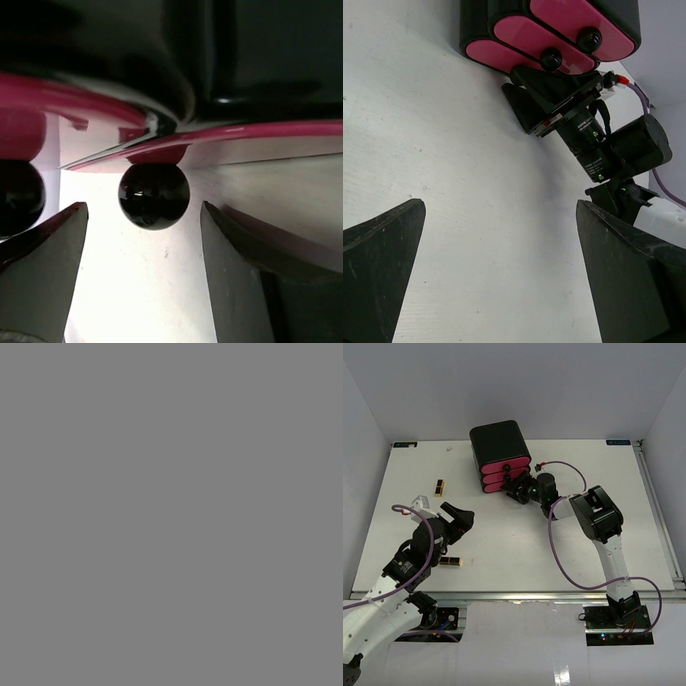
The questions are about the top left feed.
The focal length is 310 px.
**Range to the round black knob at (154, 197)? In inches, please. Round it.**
approx. 5 in

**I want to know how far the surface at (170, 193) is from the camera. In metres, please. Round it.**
approx. 0.12 m

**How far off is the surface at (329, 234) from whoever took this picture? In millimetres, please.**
approx. 96 mm

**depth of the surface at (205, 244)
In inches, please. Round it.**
approx. 5 in

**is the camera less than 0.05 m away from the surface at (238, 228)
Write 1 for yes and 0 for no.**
0

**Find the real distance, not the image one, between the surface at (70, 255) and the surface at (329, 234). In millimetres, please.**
approx. 91 mm

